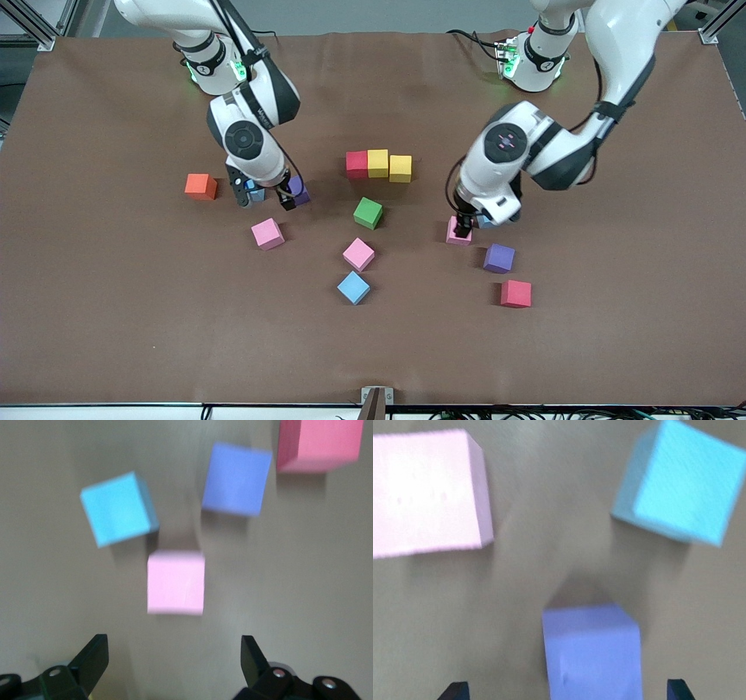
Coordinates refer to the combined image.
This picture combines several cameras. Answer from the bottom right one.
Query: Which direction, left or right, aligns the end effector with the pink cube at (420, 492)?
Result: Going by the photo, left.
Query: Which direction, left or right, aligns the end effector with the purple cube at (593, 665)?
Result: Going by the photo, right.
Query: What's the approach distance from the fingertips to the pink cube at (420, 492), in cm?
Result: 2.7 centimeters more.
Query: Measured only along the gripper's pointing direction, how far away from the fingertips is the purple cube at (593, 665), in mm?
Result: About 43 millimeters, forward only.
